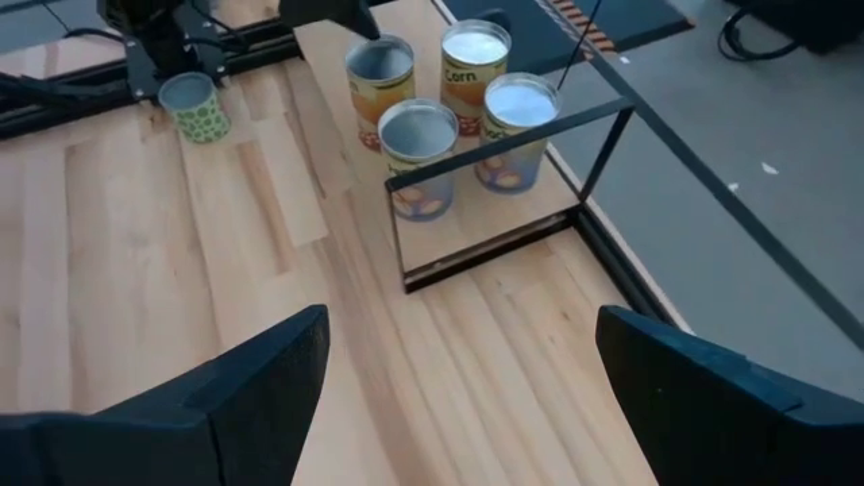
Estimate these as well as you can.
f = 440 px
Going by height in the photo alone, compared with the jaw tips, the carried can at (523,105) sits higher.
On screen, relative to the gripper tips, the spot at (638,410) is lower.
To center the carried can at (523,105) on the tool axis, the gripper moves 2.9 inches to the right and 1.4 inches up.
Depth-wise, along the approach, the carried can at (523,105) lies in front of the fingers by 12.2 inches.
